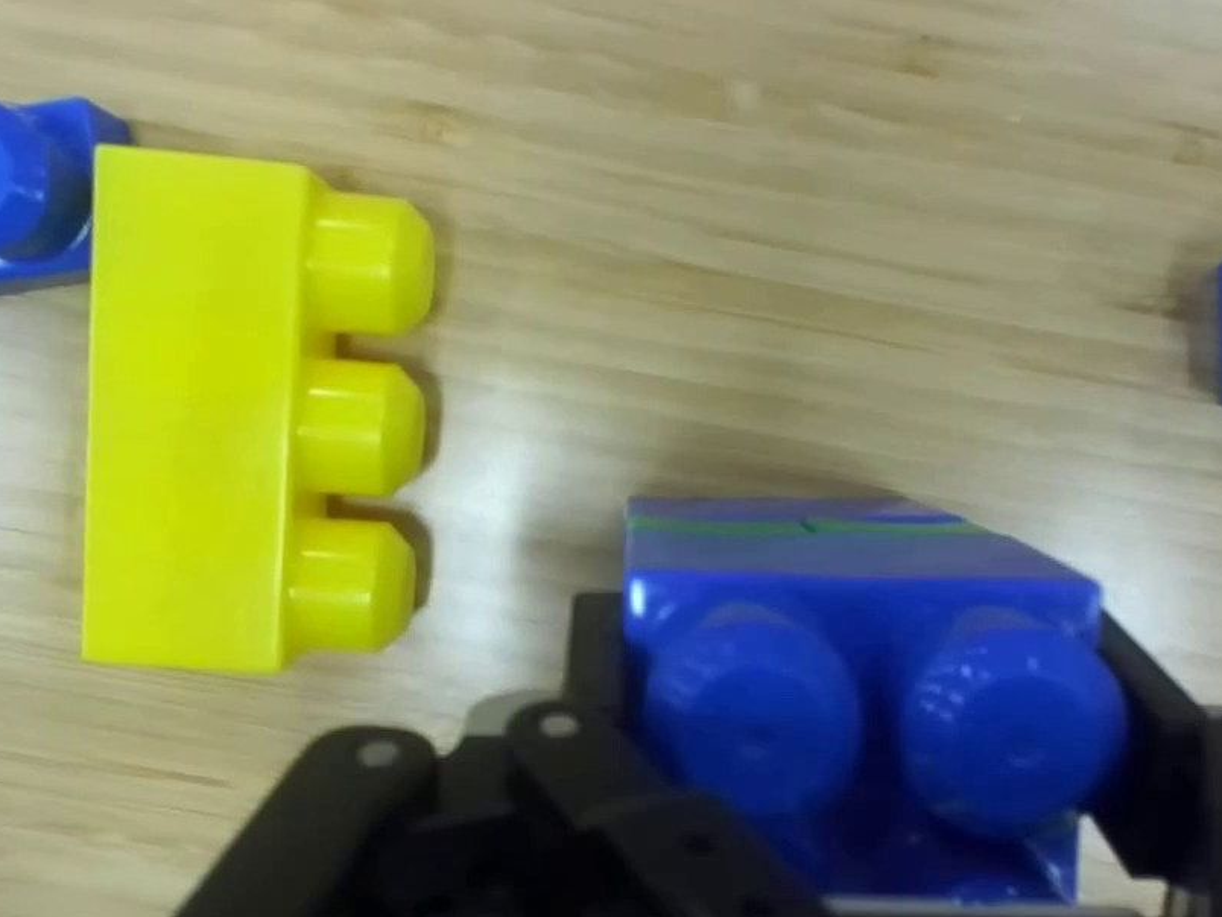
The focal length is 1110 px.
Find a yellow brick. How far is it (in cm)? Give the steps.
Pixel: (190, 412)
Endpoints: (252, 672), (267, 163)
Apparent span = sqrt((267 - 252)^2 + (672 - 163)^2) = 509 px
Actual span ≈ 9.6 cm
Depth = focal length * actual span / apparent span = 1110 * 9.6 / 509 = 20.9 cm
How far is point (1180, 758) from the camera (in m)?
0.129
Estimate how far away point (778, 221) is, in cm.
23.7
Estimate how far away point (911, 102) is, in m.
0.234
